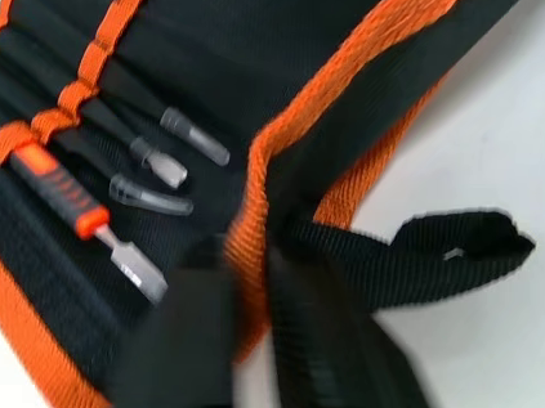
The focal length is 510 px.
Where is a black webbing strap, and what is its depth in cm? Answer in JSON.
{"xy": [430, 256], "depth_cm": 9.7}
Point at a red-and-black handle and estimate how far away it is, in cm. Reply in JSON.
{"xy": [65, 193], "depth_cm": 14.7}
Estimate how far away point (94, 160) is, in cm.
15.6
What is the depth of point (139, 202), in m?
0.148
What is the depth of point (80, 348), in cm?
12.3
